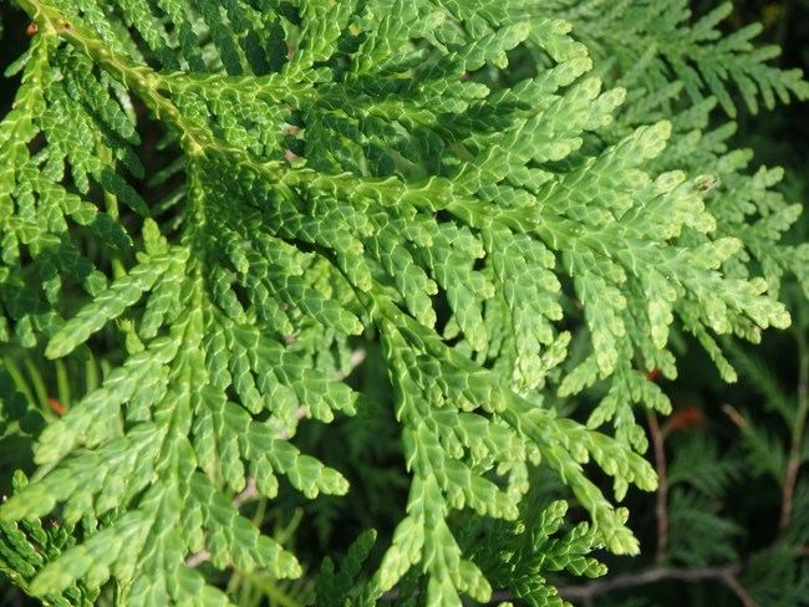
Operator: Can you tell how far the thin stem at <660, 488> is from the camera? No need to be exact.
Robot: ~0.21m.
